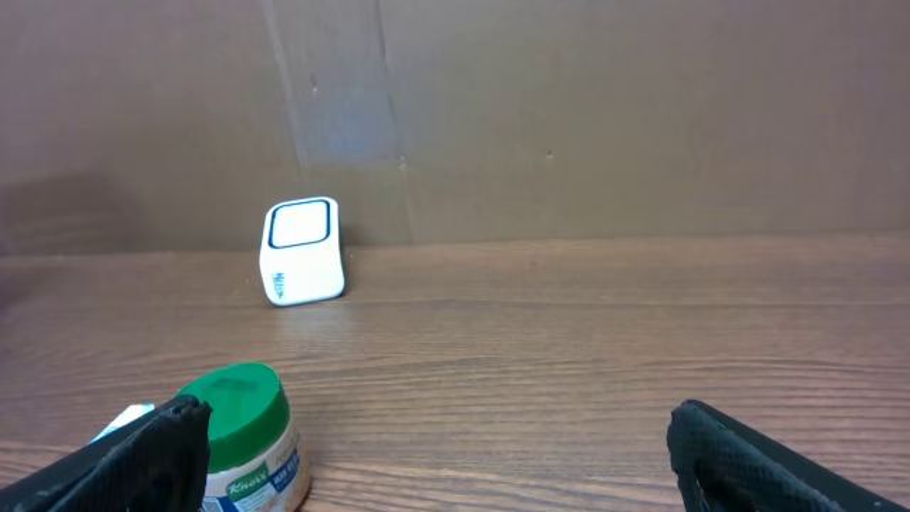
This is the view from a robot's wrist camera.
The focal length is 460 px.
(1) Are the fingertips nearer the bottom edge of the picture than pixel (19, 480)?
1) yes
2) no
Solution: 2
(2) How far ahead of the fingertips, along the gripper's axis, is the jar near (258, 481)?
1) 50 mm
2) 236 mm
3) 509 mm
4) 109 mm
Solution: 4
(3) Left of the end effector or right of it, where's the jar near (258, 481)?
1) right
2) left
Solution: 2
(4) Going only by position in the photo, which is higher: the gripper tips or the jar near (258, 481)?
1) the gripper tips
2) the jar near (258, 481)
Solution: 1
